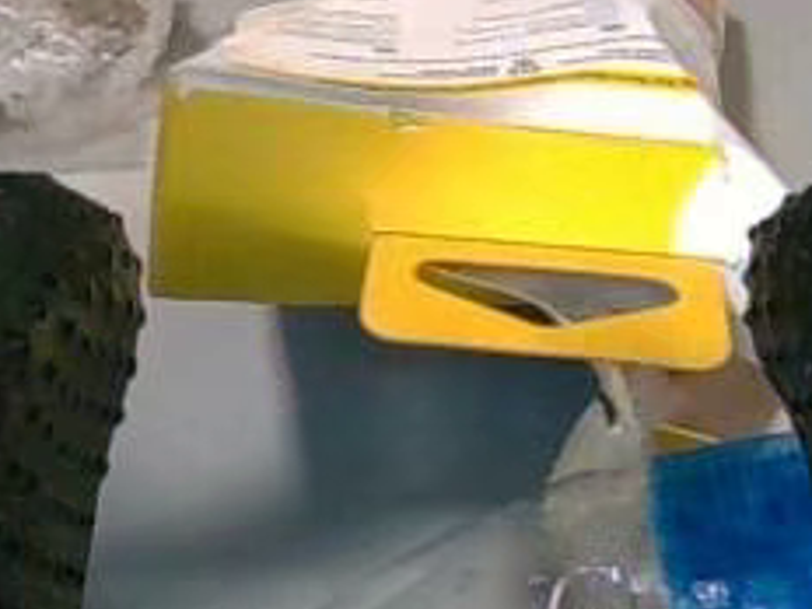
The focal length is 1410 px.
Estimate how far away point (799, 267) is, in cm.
10.2
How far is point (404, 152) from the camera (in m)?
0.200
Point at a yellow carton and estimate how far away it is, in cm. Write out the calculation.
Pixel: (474, 148)
Edges: (167, 87), (742, 140)
Apparent size = sqrt((742 - 167)**2 + (140 - 87)**2) = 577 px
True size ~ 8.3 cm
Depth = focal length * true size / apparent size = 1410 * 8.3 / 577 = 20.3 cm
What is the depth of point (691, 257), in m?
0.193
